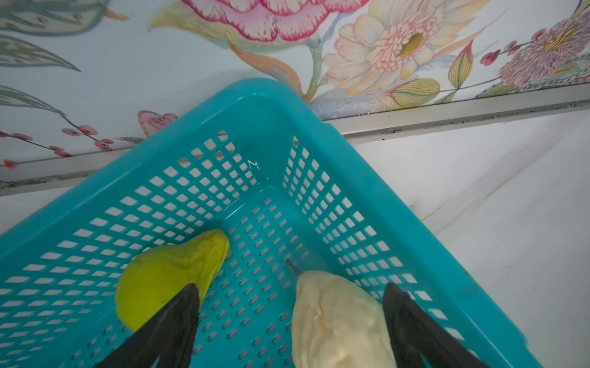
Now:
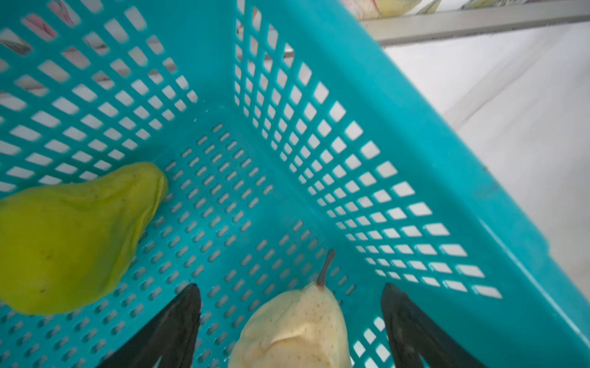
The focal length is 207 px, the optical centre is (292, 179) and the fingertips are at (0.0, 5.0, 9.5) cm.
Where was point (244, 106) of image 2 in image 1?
[290, 190]
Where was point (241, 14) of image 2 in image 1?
[295, 147]
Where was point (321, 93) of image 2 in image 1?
[347, 203]
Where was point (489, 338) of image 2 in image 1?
out of view
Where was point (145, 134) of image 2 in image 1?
[219, 208]
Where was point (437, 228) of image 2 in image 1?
[438, 312]
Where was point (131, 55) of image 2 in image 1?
[215, 156]
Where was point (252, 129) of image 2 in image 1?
[294, 205]
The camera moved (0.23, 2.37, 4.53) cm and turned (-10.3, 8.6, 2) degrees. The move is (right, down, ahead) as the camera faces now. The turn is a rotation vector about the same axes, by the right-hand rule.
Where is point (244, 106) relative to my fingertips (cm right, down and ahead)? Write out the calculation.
Same point in image 1: (290, 190)
Lens distortion: small, but non-square pixels can throw off triangulation
Depth by eye ≈ 14.7 cm
Right of the camera ≈ -3.4 cm
Down from the camera ≈ -4.9 cm
Offset = (right, down, depth) − fingertips = (-3.4, -4.9, 14.7) − (0.0, 5.0, 9.5) = (-3.4, -9.9, 5.2) cm
Would the fingertips close on that exact spot? no
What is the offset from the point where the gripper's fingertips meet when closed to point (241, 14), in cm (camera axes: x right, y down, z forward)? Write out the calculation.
Same point in image 1: (295, 147)
Lens distortion: small
With the camera's turn undone = (295, 147) rotated by (10.3, -8.6, -2) degrees = (261, 107)
Parallax in y = 107 − 14 = 93 px
Pixels from centre = 107 − 179 = -72 px
Depth = (focal length × move down − pixels from centre × move ahead) ÷ parallax = (207 × 2.37 − (-72) × 4.53) ÷ 93 = (490.59 − (-326.16)) ÷ 93 = 816.75 ÷ 93 = 8.8 cm
Right of the camera ≈ -2.2 cm
Down from the camera ≈ -6.6 cm
Offset = (right, down, depth) − fingertips = (-2.2, -6.6, 8.8) − (0.0, 5.0, 9.5) = (-2.2, -11.6, -0.7) cm
Would the fingertips close on that exact spot? no
